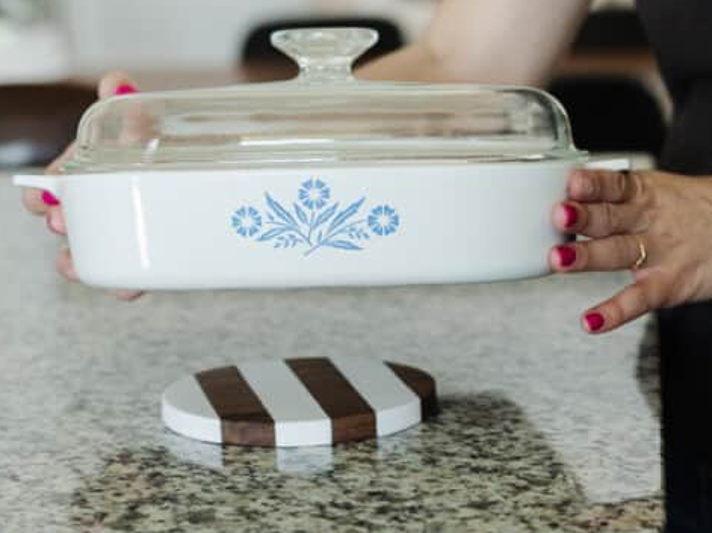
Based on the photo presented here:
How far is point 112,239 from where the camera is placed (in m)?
0.79

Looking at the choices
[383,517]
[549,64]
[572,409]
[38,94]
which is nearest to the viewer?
[383,517]

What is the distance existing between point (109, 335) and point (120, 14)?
7.37 meters

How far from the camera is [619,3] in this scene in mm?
4422

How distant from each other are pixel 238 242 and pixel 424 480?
132mm

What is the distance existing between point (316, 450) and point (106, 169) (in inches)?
6.4

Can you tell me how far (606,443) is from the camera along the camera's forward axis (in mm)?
846

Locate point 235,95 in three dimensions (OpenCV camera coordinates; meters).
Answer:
(-0.05, -0.08, 0.82)

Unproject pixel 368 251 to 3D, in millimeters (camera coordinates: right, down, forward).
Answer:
(5, -6, 775)

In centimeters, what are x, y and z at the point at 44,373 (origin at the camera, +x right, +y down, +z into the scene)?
(-17, 6, 101)

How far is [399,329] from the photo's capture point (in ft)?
3.55

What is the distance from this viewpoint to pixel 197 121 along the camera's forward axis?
0.81 m

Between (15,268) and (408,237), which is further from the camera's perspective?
(15,268)

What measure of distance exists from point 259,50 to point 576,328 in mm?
3159

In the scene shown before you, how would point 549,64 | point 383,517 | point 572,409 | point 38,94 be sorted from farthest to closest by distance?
1. point 38,94
2. point 549,64
3. point 572,409
4. point 383,517

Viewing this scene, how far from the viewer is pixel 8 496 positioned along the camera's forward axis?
798mm

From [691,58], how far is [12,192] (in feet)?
2.27

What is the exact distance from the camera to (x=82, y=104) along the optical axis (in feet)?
6.11

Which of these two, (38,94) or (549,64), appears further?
(38,94)

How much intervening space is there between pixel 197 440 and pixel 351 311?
0.91 ft

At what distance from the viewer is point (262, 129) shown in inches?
31.9

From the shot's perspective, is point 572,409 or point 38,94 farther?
point 38,94

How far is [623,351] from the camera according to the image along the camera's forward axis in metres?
1.01
